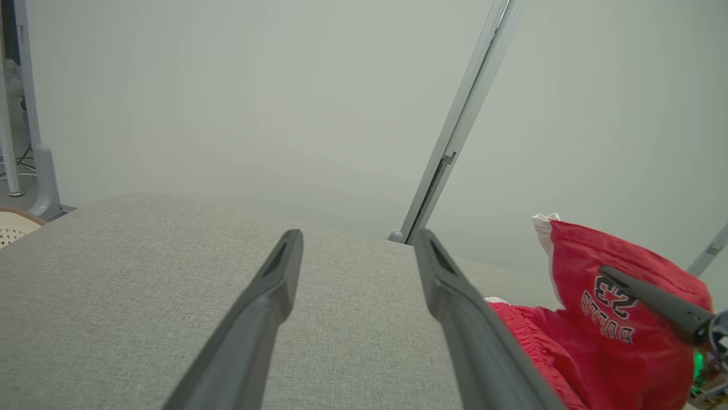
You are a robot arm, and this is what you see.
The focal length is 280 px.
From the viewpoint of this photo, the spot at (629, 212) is 84 centimetres away.
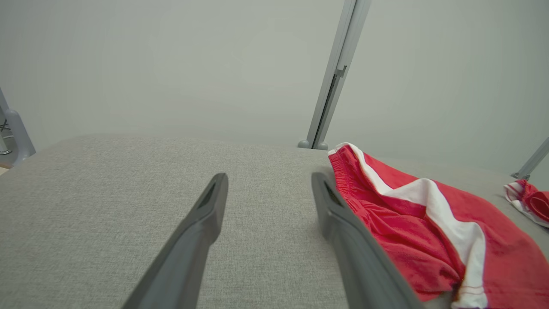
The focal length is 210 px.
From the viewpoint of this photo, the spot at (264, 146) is 42 centimetres away.
